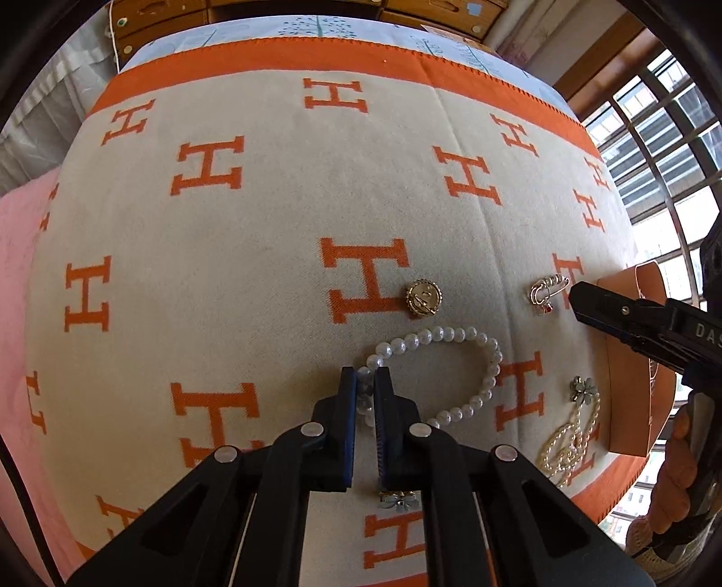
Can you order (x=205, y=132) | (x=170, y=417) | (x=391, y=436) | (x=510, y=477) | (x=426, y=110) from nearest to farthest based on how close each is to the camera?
(x=510, y=477)
(x=391, y=436)
(x=170, y=417)
(x=205, y=132)
(x=426, y=110)

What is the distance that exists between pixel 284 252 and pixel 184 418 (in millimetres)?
99

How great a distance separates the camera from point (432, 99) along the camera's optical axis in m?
0.183

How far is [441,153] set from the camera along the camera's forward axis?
0.555 feet

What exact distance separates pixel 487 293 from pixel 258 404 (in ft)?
0.460

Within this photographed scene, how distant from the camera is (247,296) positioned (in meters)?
0.127

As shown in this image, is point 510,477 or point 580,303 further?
point 580,303

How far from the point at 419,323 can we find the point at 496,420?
78mm

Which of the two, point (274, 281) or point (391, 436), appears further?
point (274, 281)

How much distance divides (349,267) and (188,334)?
89 millimetres

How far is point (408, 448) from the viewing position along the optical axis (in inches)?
2.90

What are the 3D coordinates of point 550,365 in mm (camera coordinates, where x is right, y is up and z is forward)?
(133, -41, 157)

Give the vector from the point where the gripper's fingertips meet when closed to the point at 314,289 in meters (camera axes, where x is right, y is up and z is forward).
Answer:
(-0.021, 0.043, 0.004)

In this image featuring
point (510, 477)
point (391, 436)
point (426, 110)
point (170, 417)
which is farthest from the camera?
point (426, 110)

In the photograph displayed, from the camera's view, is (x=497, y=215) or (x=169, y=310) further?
(x=497, y=215)

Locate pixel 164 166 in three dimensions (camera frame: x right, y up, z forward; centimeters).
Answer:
(-12.4, 8.9, 12.7)

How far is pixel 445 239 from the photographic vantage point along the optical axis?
155 mm

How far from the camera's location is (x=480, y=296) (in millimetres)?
153

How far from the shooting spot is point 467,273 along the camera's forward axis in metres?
0.154

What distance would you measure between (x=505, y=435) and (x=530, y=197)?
0.591 ft

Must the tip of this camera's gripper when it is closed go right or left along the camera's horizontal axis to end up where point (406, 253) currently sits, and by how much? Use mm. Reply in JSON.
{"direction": "right", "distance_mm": 26}

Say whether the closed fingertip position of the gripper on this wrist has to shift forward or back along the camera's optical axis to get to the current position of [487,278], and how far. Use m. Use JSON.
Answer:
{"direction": "forward", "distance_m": 0.026}

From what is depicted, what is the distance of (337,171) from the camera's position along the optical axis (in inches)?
5.87

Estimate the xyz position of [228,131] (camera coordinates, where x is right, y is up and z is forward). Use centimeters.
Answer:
(-8.6, 11.4, 14.0)

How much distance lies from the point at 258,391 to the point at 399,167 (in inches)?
5.98

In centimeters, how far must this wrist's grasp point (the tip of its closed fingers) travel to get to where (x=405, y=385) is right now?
2.4

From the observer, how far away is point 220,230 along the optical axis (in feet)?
0.424
